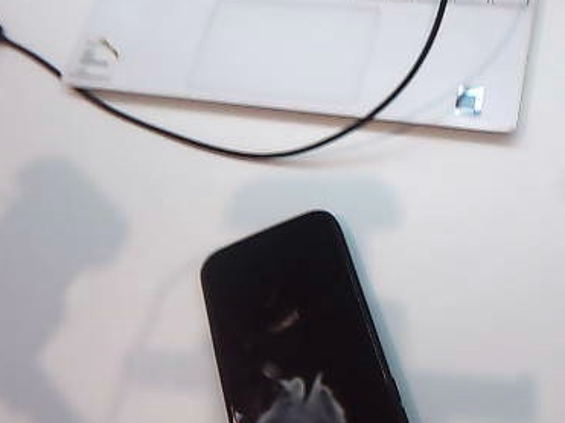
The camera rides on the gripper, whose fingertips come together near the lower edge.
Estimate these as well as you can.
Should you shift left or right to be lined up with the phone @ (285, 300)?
left

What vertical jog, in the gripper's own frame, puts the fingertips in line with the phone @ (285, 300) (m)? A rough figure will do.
0.18 metres down

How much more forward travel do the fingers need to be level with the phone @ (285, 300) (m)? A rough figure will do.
0.20 metres

